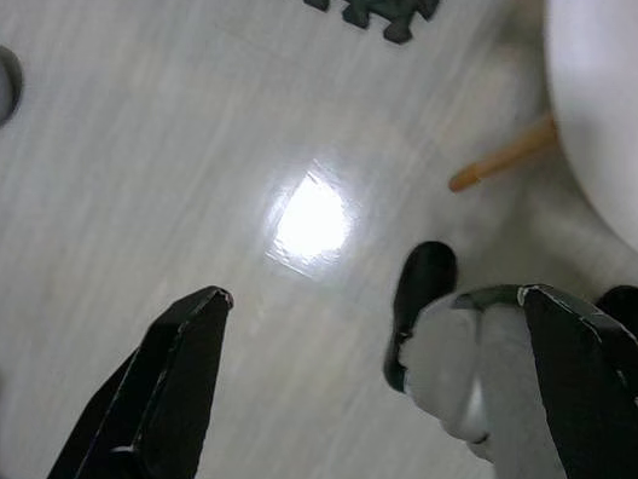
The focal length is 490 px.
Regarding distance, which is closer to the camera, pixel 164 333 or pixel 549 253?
pixel 164 333

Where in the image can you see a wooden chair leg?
(504, 165)

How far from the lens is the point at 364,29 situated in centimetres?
58.1

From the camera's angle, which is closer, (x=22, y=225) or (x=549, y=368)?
(x=549, y=368)

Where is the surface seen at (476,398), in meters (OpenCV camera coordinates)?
(0.077, 0.078, 0.234)

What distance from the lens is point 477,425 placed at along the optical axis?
236 mm

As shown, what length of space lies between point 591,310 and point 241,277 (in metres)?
0.581

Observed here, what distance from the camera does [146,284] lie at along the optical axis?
26.02 inches

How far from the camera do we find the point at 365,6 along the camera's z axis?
576mm

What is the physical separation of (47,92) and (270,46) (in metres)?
0.293

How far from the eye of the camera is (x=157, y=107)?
62.2cm

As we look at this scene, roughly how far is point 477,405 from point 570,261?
42.3cm

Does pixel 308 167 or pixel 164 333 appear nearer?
pixel 164 333

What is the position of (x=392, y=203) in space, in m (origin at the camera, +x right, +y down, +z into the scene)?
(0.091, -0.044, 0.612)

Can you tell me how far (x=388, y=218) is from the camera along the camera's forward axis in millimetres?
615

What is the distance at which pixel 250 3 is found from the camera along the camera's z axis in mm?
601

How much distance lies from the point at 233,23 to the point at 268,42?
4.9 centimetres

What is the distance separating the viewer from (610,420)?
7.4cm
